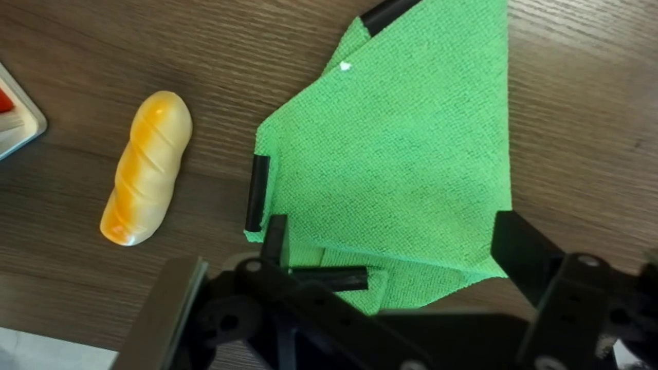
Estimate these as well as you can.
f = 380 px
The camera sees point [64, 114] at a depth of 23.4 centimetres.
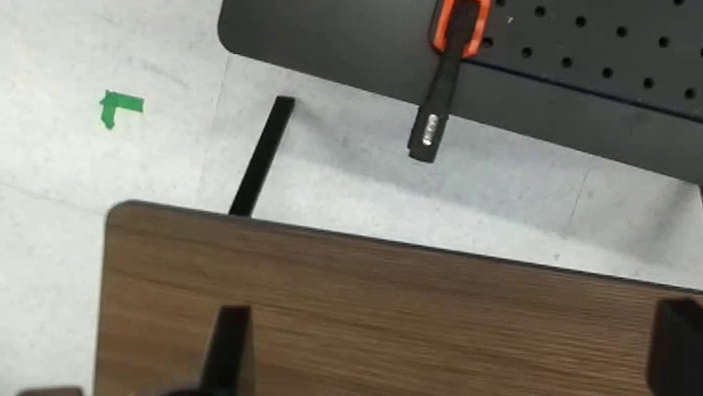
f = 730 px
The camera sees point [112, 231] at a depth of 58.2 centimetres.
